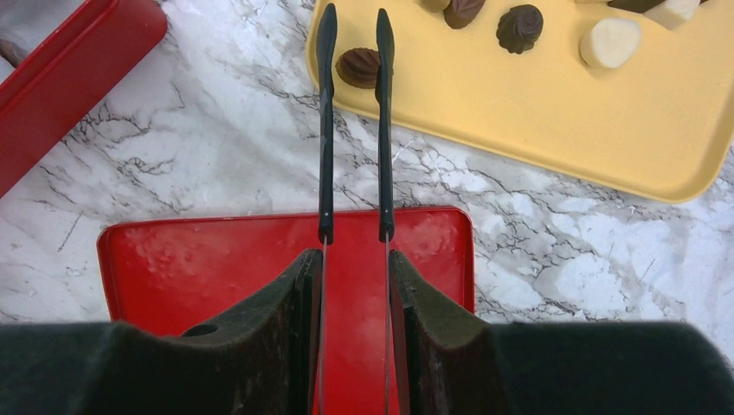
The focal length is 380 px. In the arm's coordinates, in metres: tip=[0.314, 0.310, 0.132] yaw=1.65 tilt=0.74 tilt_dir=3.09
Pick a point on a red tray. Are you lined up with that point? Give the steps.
Red tray: pixel (184, 267)
Spot straight below the gripper: (343, 214)
Error right in the picture ~ -0.109 m
Error up in the picture ~ -0.033 m
Picture right, in the arm's axes = (cos(yaw), sin(yaw)) = (cos(1.65), sin(1.65)) = (-0.079, 0.997)
Picture up, in the arm's axes = (-sin(yaw), cos(yaw)) = (-0.997, -0.079)
Move = error right * picture right + error up * picture up = -0.109 * (-0.079, 0.997) + (-0.033) * (-0.997, -0.079) = (0.042, -0.106) m
Target = tip + move = (0.314, 0.310) + (0.042, -0.106) = (0.356, 0.204) m
Distance to move = sqrt(0.042**2 + (-0.106)**2) = 0.114 m
Lined up (within 0.02 m)? 0.114 >= 0.02, so no
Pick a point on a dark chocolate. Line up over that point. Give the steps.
Dark chocolate: pixel (357, 64)
Spot straight below the gripper: (343, 214)
Error right in the picture ~ 0.010 m
Error up in the picture ~ 0.096 m
Picture right, in the arm's axes = (cos(yaw), sin(yaw)) = (cos(1.65), sin(1.65)) = (-0.079, 0.997)
Picture up, in the arm's axes = (-sin(yaw), cos(yaw)) = (-0.997, -0.079)
Move = error right * picture right + error up * picture up = 0.010 * (-0.079, 0.997) + 0.096 * (-0.997, -0.079) = (-0.097, 0.002) m
Target = tip + move = (0.314, 0.310) + (-0.097, 0.002) = (0.217, 0.312) m
Distance to move = sqrt((-0.097)**2 + 0.002**2) = 0.097 m
Lined up before moving (within 0.02 m)? 0.097 >= 0.02, so no
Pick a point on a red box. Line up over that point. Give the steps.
Red box: pixel (108, 35)
Spot straight below the gripper: (343, 214)
Error right in the picture ~ -0.119 m
Error up in the picture ~ 0.103 m
Picture right, in the arm's axes = (cos(yaw), sin(yaw)) = (cos(1.65), sin(1.65)) = (-0.079, 0.997)
Picture up, in the arm's axes = (-sin(yaw), cos(yaw)) = (-0.997, -0.079)
Move = error right * picture right + error up * picture up = -0.119 * (-0.079, 0.997) + 0.103 * (-0.997, -0.079) = (-0.093, -0.127) m
Target = tip + move = (0.314, 0.310) + (-0.093, -0.127) = (0.221, 0.183) m
Distance to move = sqrt((-0.093)**2 + (-0.127)**2) = 0.157 m
Lined up before moving (within 0.02 m)? 0.157 >= 0.02, so no
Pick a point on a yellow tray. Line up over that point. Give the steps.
Yellow tray: pixel (627, 127)
Spot straight below the gripper: (343, 214)
Error right in the picture ~ 0.206 m
Error up in the picture ~ 0.058 m
Picture right, in the arm's axes = (cos(yaw), sin(yaw)) = (cos(1.65), sin(1.65)) = (-0.079, 0.997)
Picture up, in the arm's axes = (-sin(yaw), cos(yaw)) = (-0.997, -0.079)
Move = error right * picture right + error up * picture up = 0.206 * (-0.079, 0.997) + 0.058 * (-0.997, -0.079) = (-0.074, 0.201) m
Target = tip + move = (0.314, 0.310) + (-0.074, 0.201) = (0.240, 0.511) m
Distance to move = sqrt((-0.074)**2 + 0.201**2) = 0.214 m
Lined up before moving (within 0.02 m)? 0.214 >= 0.02, so no
